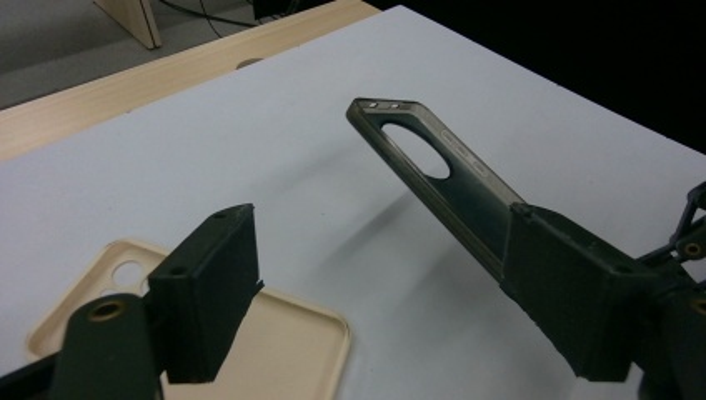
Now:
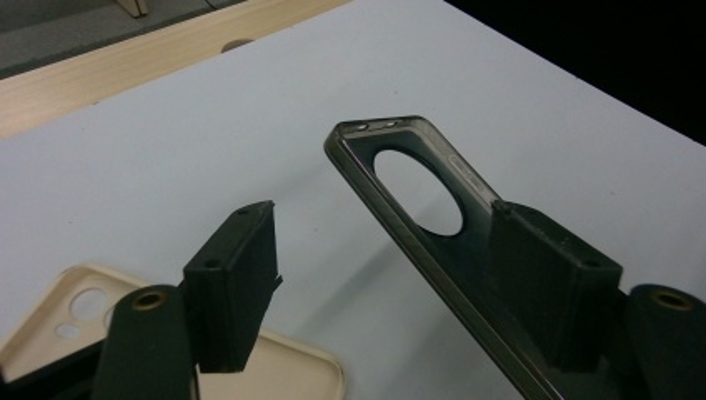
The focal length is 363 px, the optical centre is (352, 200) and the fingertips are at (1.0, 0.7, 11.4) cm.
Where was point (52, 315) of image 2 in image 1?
[98, 282]
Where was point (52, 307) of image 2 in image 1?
[97, 275]
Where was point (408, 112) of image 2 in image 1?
[408, 99]
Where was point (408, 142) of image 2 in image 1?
[409, 121]
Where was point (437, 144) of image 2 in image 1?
[431, 123]
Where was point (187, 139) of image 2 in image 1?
[208, 139]
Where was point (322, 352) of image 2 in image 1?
[329, 311]
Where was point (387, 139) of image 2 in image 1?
[392, 116]
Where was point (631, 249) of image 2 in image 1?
[610, 219]
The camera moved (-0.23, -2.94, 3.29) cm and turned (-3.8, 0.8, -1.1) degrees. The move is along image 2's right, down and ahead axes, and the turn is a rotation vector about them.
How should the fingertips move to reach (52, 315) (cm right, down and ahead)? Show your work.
Same point in image 1: (98, 282)
Lens distortion: small
With the camera's turn undone = (98, 282) rotated by (3.8, -0.8, 1.1) degrees = (92, 253)
Disparity in y = 253 - 315 = -62 px
Pixels from centre = 253 - 200 = 53 px
Depth = (focal length · move down - pixels from centre · move ahead) / disparity = (363 · (-2.94) - 53 · 3.29) / (-62) = (-1067.22 - 174.37) / (-62) = -1241.59 / (-62) = 20.0 cm
Right of the camera ≈ -16.8 cm
Down from the camera ≈ 6.4 cm
Offset = (right, down, depth) - fingertips = (-16.8, 6.4, 20.0) - (1.0, 0.7, 11.4) = (-17.8, 5.7, 8.6) cm
Between the fingers? no
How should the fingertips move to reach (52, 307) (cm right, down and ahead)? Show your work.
Same point in image 1: (97, 275)
Lens distortion: small
With the camera's turn undone = (97, 275) rotated by (3.8, -0.8, 1.1) degrees = (91, 246)
Disparity in y = 246 - 307 = -61 px
Pixels from centre = 246 - 200 = 46 px
Depth = (focal length · move down - pixels from centre · move ahead) / disparity = (363 · (-2.94) - 46 · 3.29) / (-61) = (-1067.22 - 151.34) / (-61) = -1218.56 / (-61) = 20.0 cm
Right of the camera ≈ -16.8 cm
Down from the camera ≈ 6.0 cm
Offset = (right, down, depth) - fingertips = (-16.8, 6.0, 20.0) - (1.0, 0.7, 11.4) = (-17.8, 5.3, 8.6) cm
Between the fingers? no
